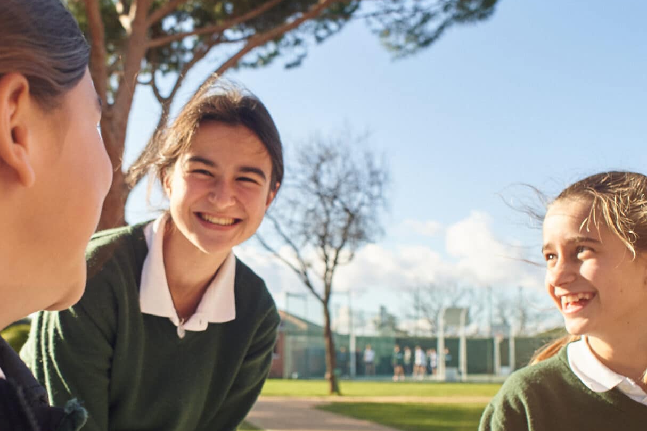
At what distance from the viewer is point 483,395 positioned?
25.1 metres

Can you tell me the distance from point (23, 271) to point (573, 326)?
1.64m

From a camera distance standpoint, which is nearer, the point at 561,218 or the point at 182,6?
the point at 561,218

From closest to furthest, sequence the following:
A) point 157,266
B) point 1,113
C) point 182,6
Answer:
point 1,113 → point 157,266 → point 182,6

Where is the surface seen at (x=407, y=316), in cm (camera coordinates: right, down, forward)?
(435, 536, 4311)

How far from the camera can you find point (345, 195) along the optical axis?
24.7m

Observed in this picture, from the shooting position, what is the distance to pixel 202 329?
2.08m

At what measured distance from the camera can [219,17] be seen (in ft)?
49.4

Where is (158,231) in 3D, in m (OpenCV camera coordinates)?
(-0.45, 0.04, 2.21)

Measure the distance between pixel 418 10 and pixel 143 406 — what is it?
14404mm

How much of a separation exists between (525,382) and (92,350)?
1.11 m

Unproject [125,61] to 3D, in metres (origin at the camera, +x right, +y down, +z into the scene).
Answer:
(-3.04, -2.34, 12.52)

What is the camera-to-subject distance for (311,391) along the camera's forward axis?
27.6 m

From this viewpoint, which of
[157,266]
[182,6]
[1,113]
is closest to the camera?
[1,113]

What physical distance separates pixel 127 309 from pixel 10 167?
104 centimetres

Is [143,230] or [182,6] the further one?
[182,6]

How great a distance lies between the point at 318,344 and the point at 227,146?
1590 inches

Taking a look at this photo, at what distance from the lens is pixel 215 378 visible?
2.10 metres

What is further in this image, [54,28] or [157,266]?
[157,266]

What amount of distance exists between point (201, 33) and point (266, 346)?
12.3 meters

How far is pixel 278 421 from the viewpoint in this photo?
15105 millimetres

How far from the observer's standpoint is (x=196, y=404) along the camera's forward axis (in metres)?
2.03

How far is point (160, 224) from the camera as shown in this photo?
2.25 metres
